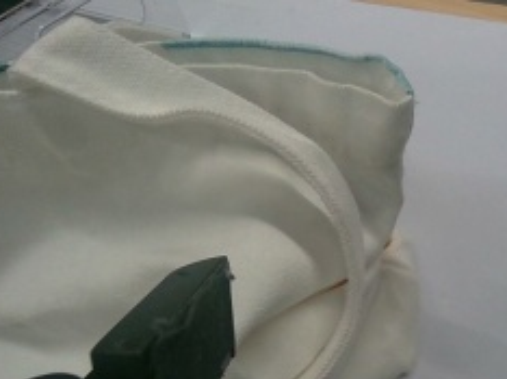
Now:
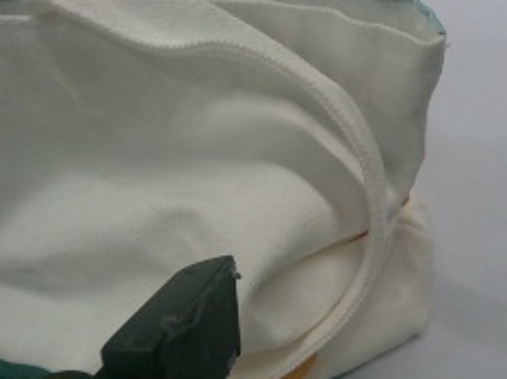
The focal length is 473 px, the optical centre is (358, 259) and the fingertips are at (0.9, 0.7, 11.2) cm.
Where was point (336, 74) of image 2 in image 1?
[312, 130]
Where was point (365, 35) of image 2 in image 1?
[337, 95]
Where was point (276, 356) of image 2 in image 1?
out of view
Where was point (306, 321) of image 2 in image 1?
[291, 371]
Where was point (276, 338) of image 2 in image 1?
out of view
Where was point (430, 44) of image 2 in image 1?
[398, 103]
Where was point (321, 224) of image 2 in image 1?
[301, 276]
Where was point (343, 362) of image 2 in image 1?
out of view
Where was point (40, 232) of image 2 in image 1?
[31, 290]
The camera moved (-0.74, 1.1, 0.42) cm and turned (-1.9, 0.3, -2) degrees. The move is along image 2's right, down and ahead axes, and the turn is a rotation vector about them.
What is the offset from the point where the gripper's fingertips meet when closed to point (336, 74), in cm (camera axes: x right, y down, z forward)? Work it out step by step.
Same point in image 1: (312, 130)
Lens distortion: small
With the camera's turn undone = (312, 130) rotated by (1.9, -0.3, 2) degrees = (314, 111)
Parallax in y = 111 - 74 = 37 px
Pixels from centre = 111 - 259 = -148 px
Depth = (focal length * move down - pixels from centre * move ahead) / parallax = (473 * 1.1 - (-148) * 0.42) / 37 = (520.3 - (-62.16)) / 37 = 582.46 / 37 = 15.7 cm
Right of the camera = (x - centre x) * depth / focal length = (336 - 358) * 15.7 / 473 = -0.7 cm
Down from the camera = (y - centre y) * depth / focal length = (74 - 259) * 15.7 / 473 = -6.1 cm
From the fingertips = (right, down, depth) - fingertips = (-0.7, -6.1, 15.7) - (0.9, 0.7, 11.2) = (-1.6, -6.8, 4.5) cm
Between the fingers? no
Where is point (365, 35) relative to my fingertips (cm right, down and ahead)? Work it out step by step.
Same point in image 1: (337, 95)
Lens distortion: small
With the camera's turn undone = (337, 95) rotated by (1.9, -0.3, 2) degrees = (340, 76)
Parallax in y = 76 - 35 = 41 px
Pixels from centre = 76 - 259 = -183 px
Depth = (focal length * move down - pixels from centre * move ahead) / parallax = (473 * 1.1 - (-183) * 0.42) / 41 = (520.3 - (-76.86)) / 41 = 597.16 / 41 = 14.6 cm
Right of the camera = (x - centre x) * depth / focal length = (365 - 358) * 14.6 / 473 = 0.2 cm
Down from the camera = (y - centre y) * depth / focal length = (35 - 259) * 14.6 / 473 = -6.9 cm
From the fingertips = (right, down, depth) - fingertips = (0.2, -6.9, 14.6) - (0.9, 0.7, 11.2) = (-0.7, -7.6, 3.4) cm
Between the fingers? no
